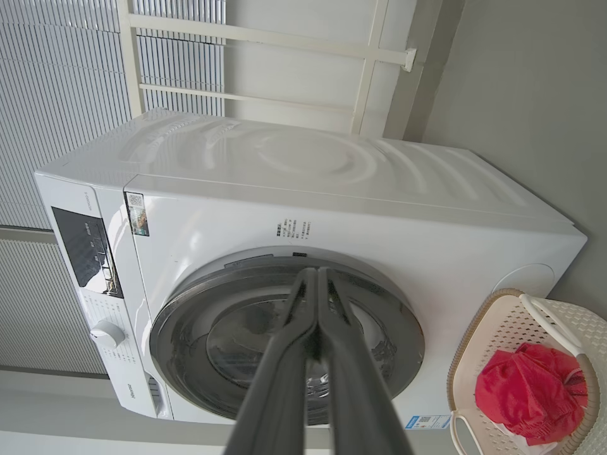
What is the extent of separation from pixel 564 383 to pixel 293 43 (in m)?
1.111

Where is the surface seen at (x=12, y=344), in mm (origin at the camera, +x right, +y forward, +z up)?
(-1678, 1746, -675)

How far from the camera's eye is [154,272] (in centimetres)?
45.5

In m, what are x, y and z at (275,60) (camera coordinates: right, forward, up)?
(-0.100, 1.111, 0.602)

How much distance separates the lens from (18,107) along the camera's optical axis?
3.746ft

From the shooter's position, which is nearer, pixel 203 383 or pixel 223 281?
pixel 223 281

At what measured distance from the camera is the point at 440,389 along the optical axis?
62.7 cm

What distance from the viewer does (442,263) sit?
0.455 m

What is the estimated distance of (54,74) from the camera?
1092mm

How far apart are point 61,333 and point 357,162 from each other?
1987mm

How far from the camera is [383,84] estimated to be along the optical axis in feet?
3.768

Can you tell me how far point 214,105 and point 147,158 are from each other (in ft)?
2.573

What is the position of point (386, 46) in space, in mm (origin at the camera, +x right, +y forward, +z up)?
(286, 1069, 631)

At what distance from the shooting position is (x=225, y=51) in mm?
1093

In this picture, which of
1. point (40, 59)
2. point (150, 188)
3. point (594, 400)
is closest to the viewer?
point (594, 400)

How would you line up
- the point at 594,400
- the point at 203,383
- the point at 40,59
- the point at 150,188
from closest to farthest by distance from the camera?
the point at 594,400
the point at 150,188
the point at 203,383
the point at 40,59

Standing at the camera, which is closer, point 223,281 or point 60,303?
point 223,281

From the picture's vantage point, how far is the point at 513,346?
19.00 inches

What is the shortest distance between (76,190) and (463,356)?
24.45 inches

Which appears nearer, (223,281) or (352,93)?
(223,281)

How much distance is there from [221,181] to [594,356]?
482 millimetres

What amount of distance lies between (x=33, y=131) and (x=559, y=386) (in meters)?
1.702

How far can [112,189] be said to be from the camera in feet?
1.263
